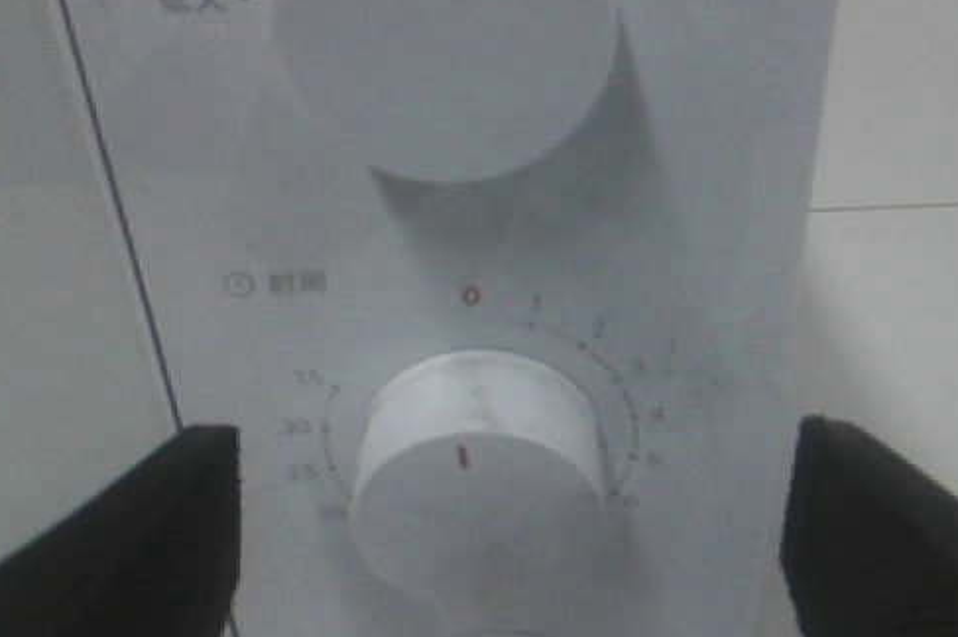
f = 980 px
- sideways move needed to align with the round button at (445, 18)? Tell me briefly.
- Roughly 0.7 cm to the left for the round button at (445, 18).
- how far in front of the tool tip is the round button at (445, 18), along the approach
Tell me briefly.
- Approx. 0.7 cm.
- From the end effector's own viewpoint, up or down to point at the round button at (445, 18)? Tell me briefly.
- Move the hand up.
